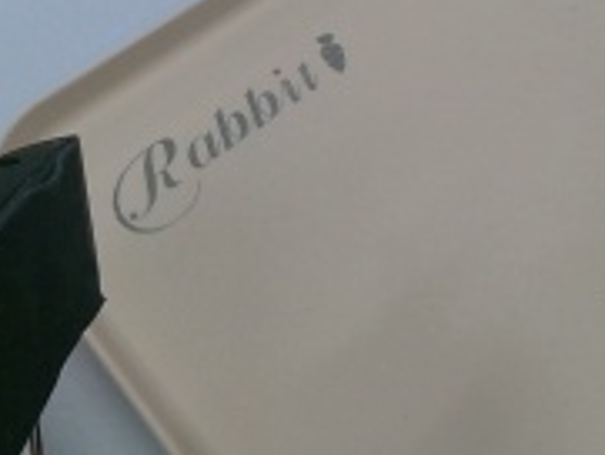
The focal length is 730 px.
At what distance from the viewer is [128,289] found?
8.63 inches

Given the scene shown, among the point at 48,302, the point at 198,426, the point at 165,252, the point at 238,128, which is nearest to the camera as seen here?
the point at 48,302

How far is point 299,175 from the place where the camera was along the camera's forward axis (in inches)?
9.23

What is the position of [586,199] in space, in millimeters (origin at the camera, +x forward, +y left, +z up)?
(216, -85, 9)

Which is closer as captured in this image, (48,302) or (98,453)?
(48,302)

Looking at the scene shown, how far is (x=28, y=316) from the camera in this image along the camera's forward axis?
0.088 meters

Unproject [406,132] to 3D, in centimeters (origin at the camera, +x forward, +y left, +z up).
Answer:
(23.9, -3.4, 3.2)

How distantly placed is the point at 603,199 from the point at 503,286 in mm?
43

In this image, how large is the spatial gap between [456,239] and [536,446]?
0.062 m

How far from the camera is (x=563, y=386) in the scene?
189 millimetres

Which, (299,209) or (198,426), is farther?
(299,209)

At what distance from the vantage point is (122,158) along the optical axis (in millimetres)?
247

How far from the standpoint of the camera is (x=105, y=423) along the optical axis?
7.89 inches

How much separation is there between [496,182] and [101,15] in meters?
0.173

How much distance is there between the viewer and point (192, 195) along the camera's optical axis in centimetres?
23.5

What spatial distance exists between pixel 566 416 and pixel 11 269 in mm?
148

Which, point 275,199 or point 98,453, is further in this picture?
point 275,199

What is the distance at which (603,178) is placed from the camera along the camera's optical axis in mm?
219

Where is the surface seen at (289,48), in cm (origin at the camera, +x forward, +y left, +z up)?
(26.6, 0.5, 6.6)

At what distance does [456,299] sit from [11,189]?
142 millimetres

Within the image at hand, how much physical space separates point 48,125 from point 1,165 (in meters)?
0.165

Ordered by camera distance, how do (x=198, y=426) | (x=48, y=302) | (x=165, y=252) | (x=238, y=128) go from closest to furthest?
(x=48, y=302) → (x=198, y=426) → (x=165, y=252) → (x=238, y=128)

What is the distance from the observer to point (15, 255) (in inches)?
3.35
